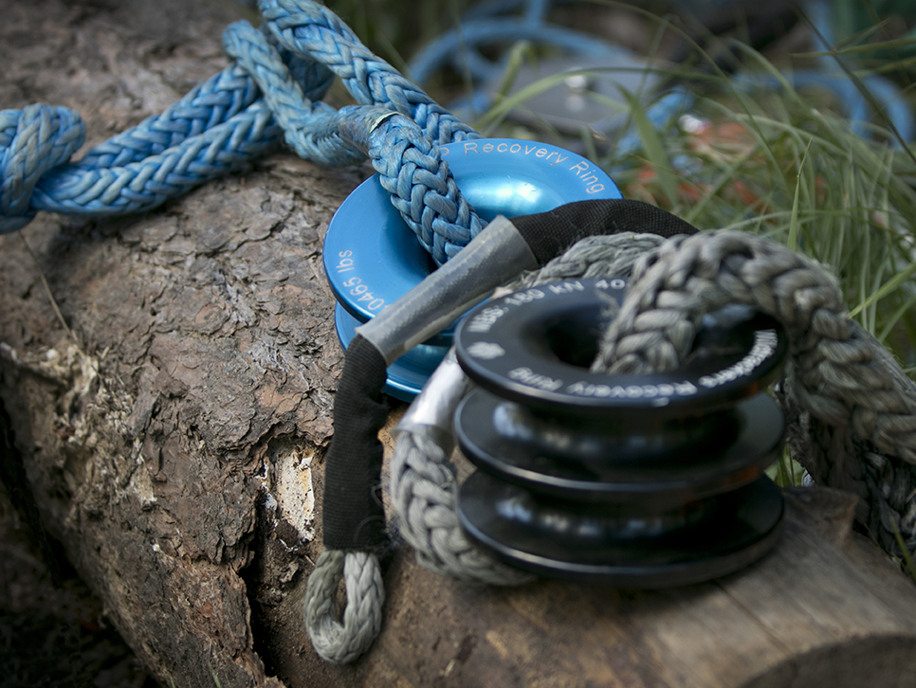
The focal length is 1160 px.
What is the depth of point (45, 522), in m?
0.650
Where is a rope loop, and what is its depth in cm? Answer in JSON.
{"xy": [355, 609], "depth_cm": 40.3}
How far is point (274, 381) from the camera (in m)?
0.487
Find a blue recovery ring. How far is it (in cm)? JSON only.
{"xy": [400, 258], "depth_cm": 49.6}
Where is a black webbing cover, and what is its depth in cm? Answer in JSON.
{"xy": [368, 373], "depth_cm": 41.3}
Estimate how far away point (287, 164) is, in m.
0.625
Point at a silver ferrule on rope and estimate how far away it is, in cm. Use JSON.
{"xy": [449, 289], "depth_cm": 42.9}
